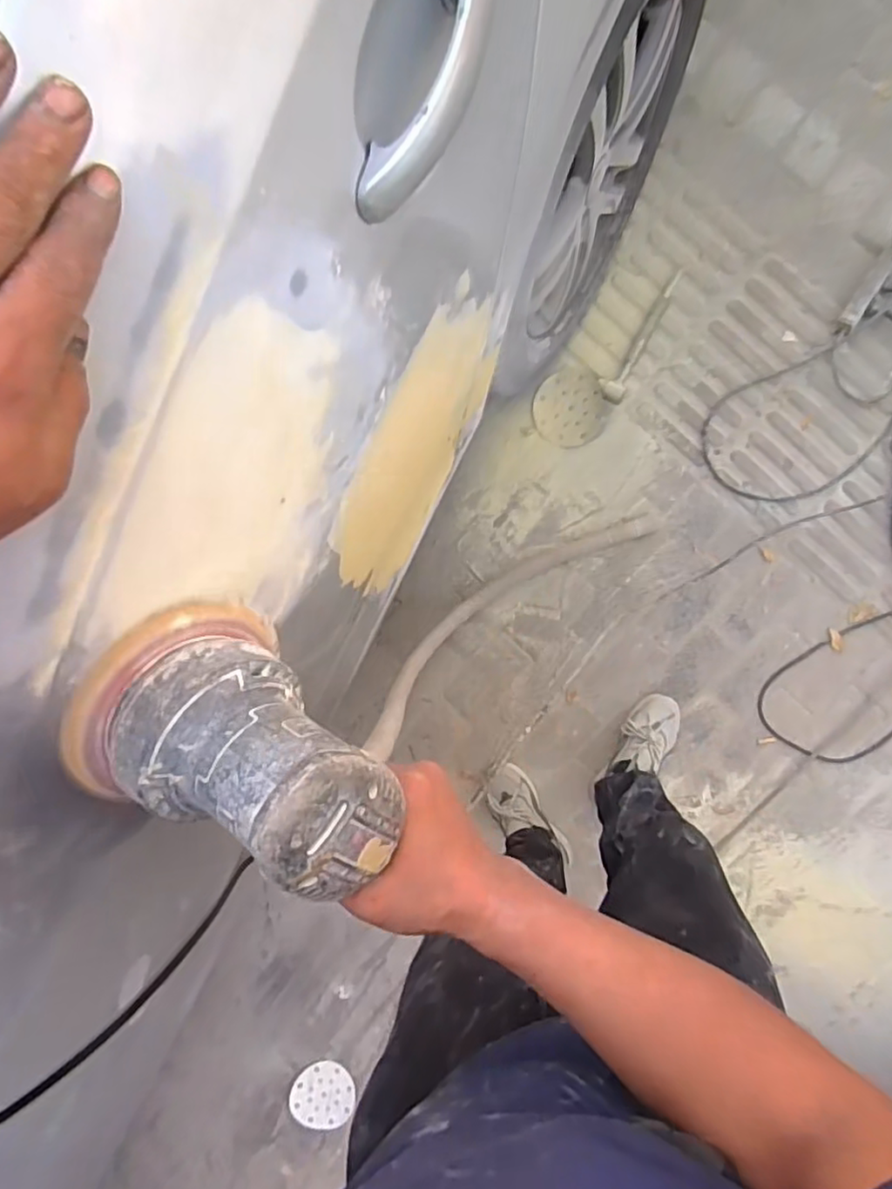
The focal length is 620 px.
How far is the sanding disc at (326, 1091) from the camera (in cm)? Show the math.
Edges: (322, 1060), (322, 1132)
Actual size ≈ 15.7 cm
Size in pixels = 1132 - 1060 = 72 px
Distance from the camera = focal length × actual size / size in pixels = 620 × 15.7 / 72 = 135.2 cm
